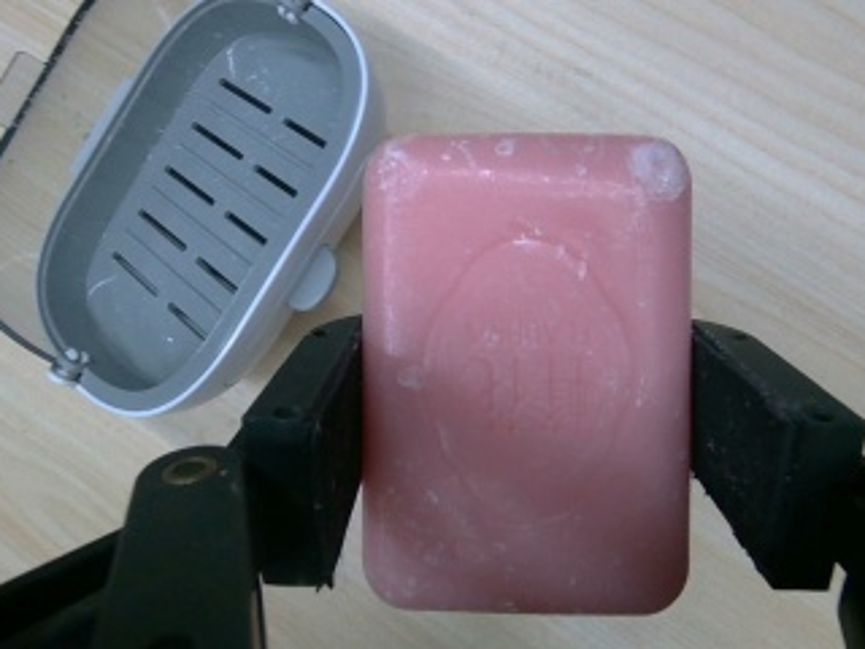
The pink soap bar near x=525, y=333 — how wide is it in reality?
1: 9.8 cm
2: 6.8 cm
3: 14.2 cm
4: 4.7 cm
4
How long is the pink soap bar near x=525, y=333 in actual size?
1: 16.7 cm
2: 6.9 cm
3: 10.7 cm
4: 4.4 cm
2
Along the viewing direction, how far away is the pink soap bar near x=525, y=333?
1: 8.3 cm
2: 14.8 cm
1
